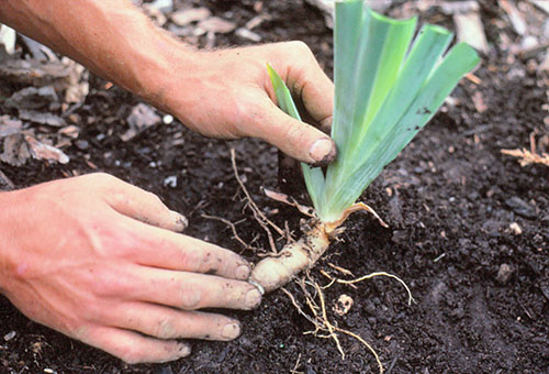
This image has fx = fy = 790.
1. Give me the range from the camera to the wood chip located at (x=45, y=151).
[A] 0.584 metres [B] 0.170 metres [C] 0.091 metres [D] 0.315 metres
A
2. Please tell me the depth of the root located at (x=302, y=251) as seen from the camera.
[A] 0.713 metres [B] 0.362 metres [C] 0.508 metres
C
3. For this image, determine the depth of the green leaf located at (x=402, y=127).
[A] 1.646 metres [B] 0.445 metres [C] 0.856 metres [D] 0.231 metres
B
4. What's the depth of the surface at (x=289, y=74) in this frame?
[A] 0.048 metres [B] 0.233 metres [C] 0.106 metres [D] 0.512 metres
D
